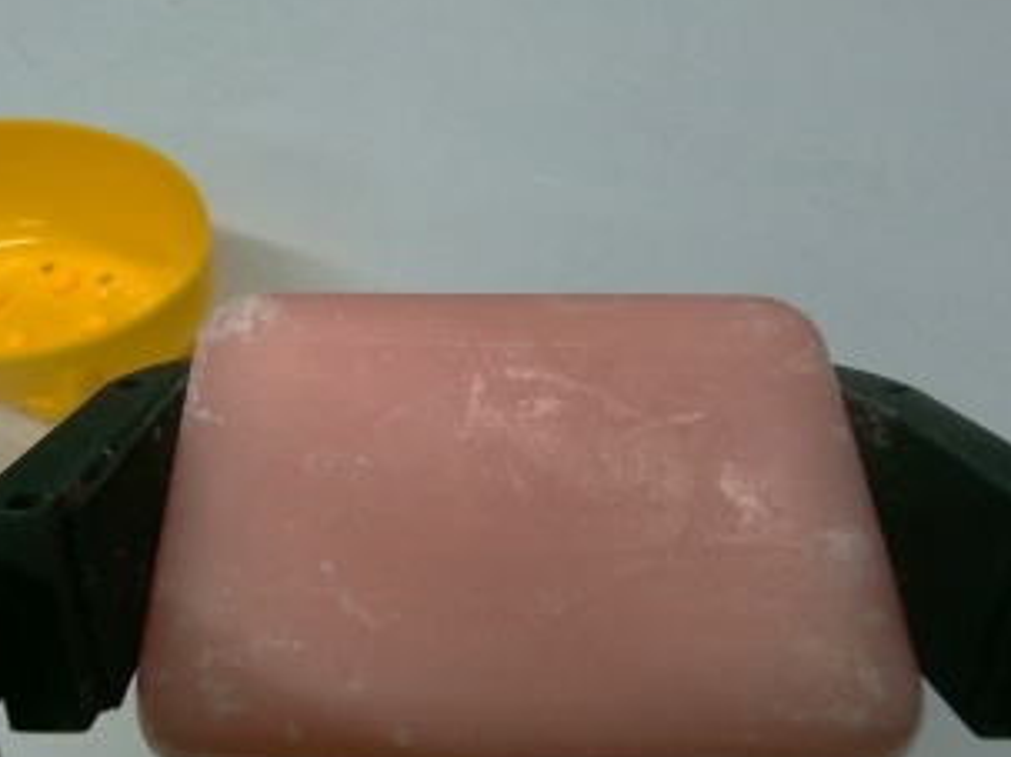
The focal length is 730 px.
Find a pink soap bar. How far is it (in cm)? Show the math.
Location: (525, 558)
Edges: (166, 530), (880, 535)
Size in pixels = √((880 − 166)² + (535 − 530)²) = 714 px
Physical size ≈ 7.3 cm
Depth = focal length × physical size ÷ size in pixels = 730 × 7.3 ÷ 714 = 7.5 cm
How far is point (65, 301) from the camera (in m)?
0.20
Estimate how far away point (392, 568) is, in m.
0.07
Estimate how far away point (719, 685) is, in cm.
6.5
